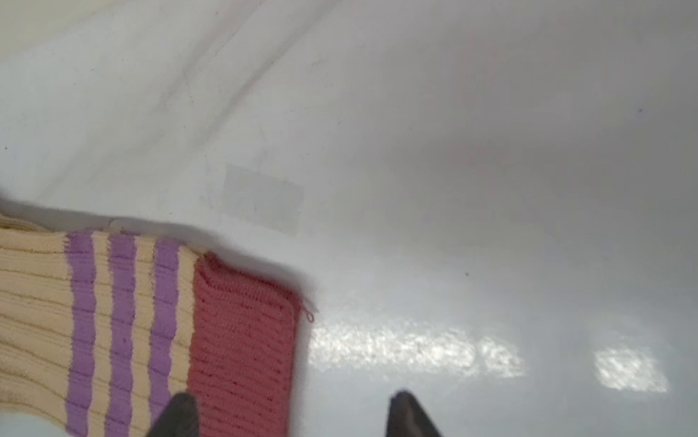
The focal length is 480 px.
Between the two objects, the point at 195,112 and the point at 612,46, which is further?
the point at 195,112

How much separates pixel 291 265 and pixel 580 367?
0.096 meters

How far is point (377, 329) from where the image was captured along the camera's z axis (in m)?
0.176

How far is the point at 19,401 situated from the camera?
222 mm

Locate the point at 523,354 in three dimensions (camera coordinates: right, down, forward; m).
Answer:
(0.053, 0.038, 0.164)

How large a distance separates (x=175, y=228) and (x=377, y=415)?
0.101 metres

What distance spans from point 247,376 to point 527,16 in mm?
149

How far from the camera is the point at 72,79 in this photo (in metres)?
0.188

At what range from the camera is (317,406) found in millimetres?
189

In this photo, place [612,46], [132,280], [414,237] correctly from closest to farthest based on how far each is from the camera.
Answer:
1. [612,46]
2. [414,237]
3. [132,280]

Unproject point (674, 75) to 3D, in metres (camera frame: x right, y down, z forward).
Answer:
(0.087, -0.037, 0.137)

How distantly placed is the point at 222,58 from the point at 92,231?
9.1 centimetres

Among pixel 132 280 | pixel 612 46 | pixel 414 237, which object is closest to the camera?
pixel 612 46

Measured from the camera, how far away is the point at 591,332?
0.517ft

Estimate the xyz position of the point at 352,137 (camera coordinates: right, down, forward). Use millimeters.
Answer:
(0, -27, 163)

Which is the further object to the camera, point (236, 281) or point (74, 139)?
point (74, 139)

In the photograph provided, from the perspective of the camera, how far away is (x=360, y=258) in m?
0.171

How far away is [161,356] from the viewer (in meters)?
0.194

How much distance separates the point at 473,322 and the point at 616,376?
4.1 cm

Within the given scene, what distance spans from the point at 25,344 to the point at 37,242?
0.172ft

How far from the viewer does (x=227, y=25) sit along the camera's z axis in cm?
16.5

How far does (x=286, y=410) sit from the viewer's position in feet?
0.603

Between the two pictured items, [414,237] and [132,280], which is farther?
[132,280]
